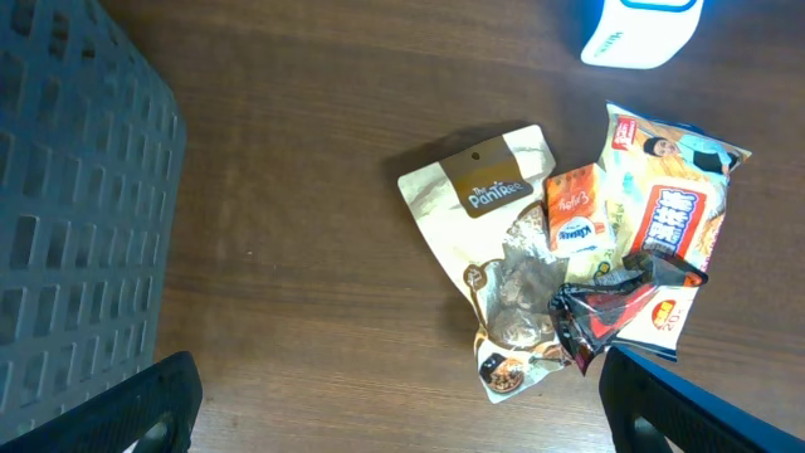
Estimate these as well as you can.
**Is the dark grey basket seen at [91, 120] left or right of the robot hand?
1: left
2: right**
1

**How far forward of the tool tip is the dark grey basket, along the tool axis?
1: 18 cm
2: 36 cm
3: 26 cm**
1

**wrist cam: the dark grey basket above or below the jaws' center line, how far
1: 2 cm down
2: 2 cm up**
2

